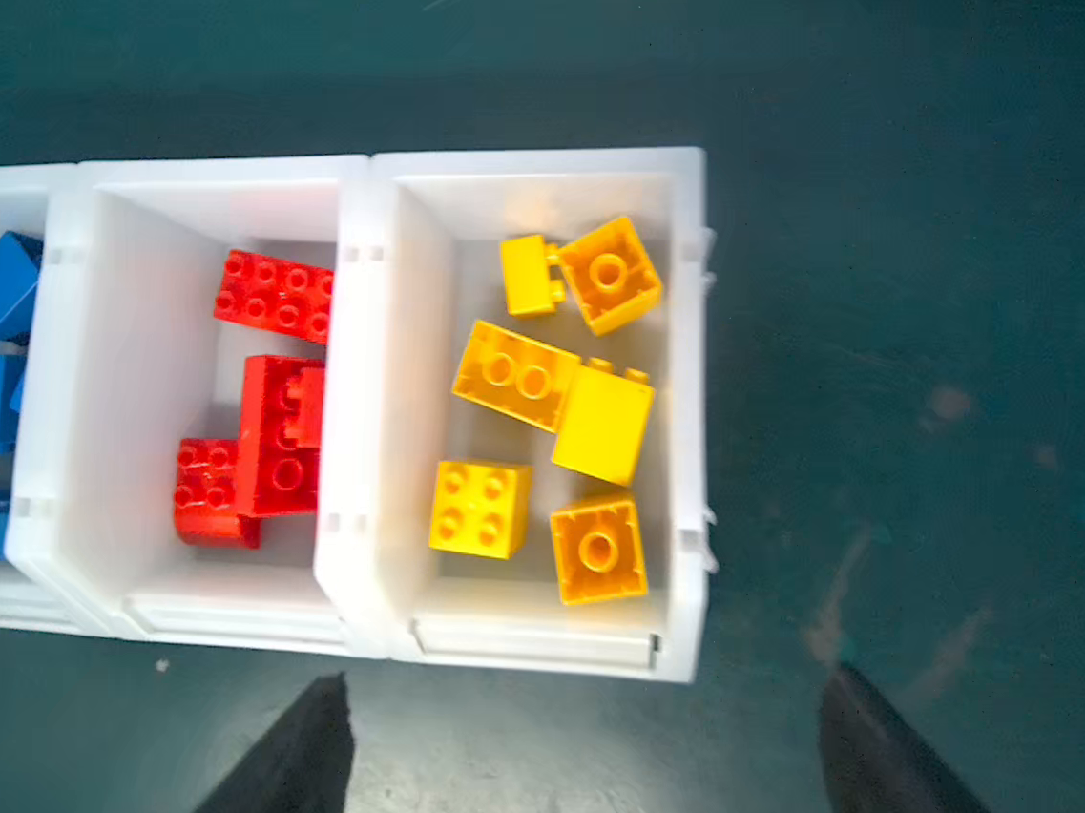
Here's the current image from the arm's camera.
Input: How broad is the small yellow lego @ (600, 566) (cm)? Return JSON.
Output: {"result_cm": 3.4}
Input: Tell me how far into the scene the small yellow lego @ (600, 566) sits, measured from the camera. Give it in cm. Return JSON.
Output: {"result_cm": 24.2}
